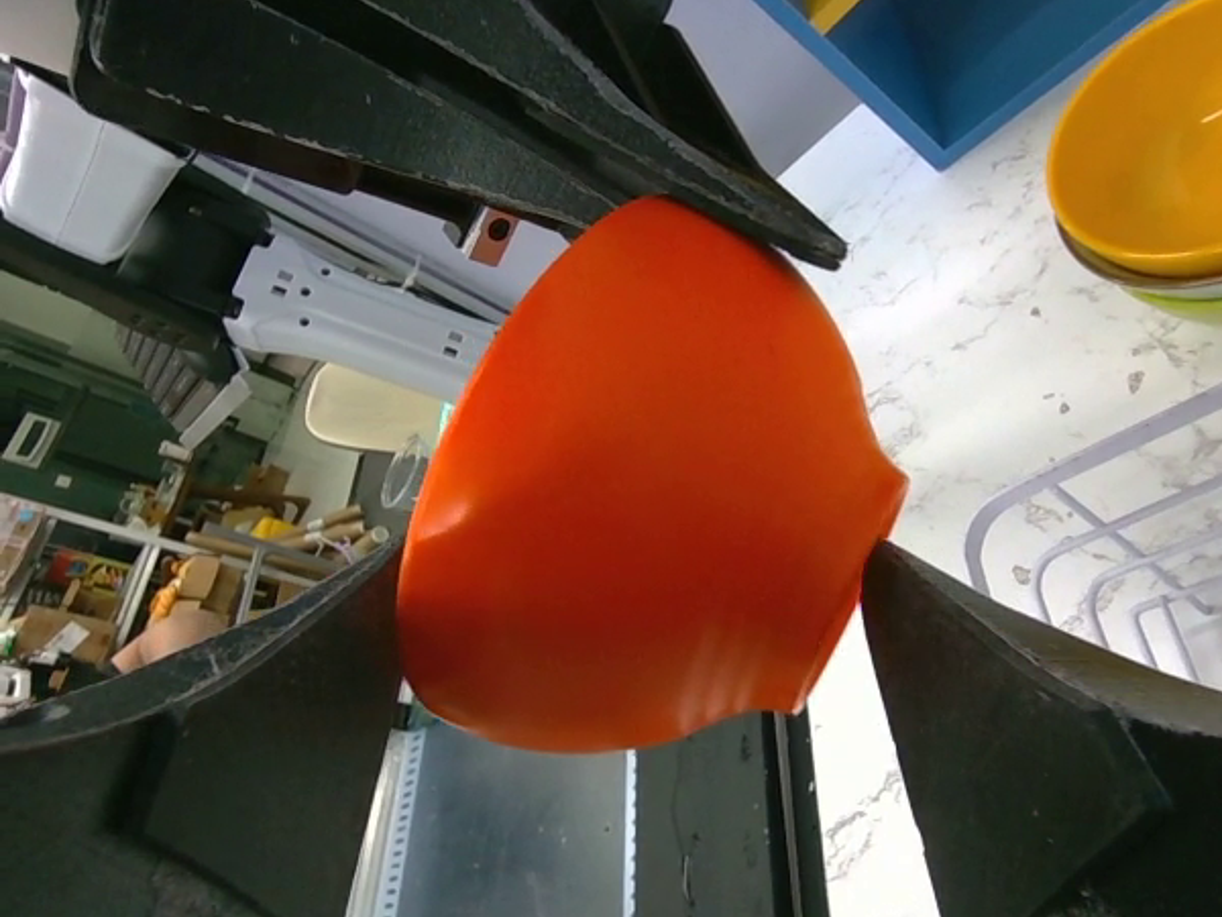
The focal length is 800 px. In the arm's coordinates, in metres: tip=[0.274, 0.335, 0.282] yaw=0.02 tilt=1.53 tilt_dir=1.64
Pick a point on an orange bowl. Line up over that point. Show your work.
Orange bowl: pixel (662, 494)
Spot straight below the gripper: (1186, 787)
Error right in the image ≈ 0.031 m (as if seen from straight overhead; perspective puts the point's pixel left of the landing spot)
Error up in the image ≈ -0.011 m (as if seen from straight overhead; perspective puts the point's pixel above the landing spot)
Image right, in the arm's axes = (cos(yaw), sin(yaw)) = (cos(0.02), sin(0.02)) = (1.000, 0.020)
Image up, in the arm's axes = (-sin(yaw), cos(yaw)) = (-0.020, 1.000)
Move = error right × image right + error up × image up = 0.031 × (1.000, 0.020) + (-0.011) × (-0.020, 1.000) = (0.031, -0.010) m
New position = tip + move = (0.274, 0.335) + (0.031, -0.010) = (0.305, 0.325) m
Length of the move = √(0.031² + (-0.010)²) = 0.033 m
Lined up already (within 0.02 m)? 0.033 ≥ 0.02, so no
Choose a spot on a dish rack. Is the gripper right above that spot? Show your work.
Dish rack: pixel (1161, 538)
Spot straight below the gripper: (1186, 787)
Error right in the image ≈ 0.027 m (as if seen from straight overhead; perspective puts the point's pixel left of the landing spot)
Error up in the image ≈ 0.094 m
Image right, in the arm's axes = (cos(yaw), sin(yaw)) = (cos(0.02), sin(0.02)) = (1.000, 0.020)
Image up, in the arm's axes = (-sin(yaw), cos(yaw)) = (-0.020, 1.000)
Move = error right × image right + error up × image up = 0.027 × (1.000, 0.020) + 0.094 × (-0.020, 1.000) = (0.025, 0.095) m
New position = tip + move = (0.274, 0.335) + (0.025, 0.095) = (0.299, 0.430) m
Length of the move = √(0.025² + 0.095²) = 0.098 m
Lined up (within 0.02 m)? 0.098 ≥ 0.02, so no
